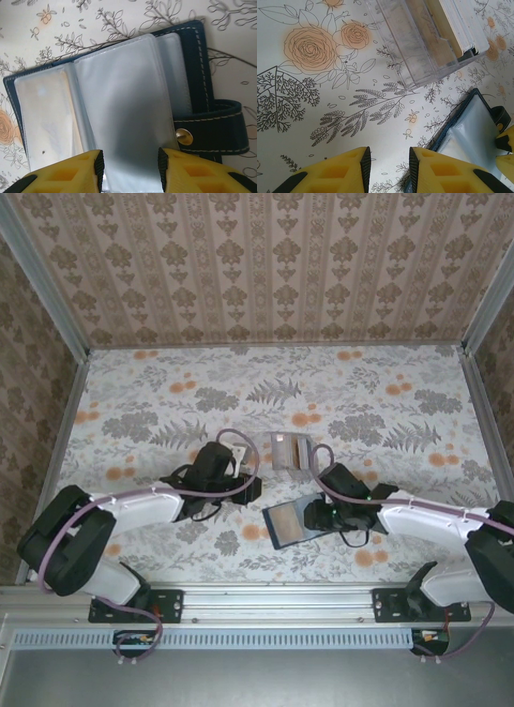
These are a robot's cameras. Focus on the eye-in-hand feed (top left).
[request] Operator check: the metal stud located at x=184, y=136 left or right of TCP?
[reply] right
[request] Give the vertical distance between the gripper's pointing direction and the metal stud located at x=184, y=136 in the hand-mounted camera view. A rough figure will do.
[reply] 2 centimeters up
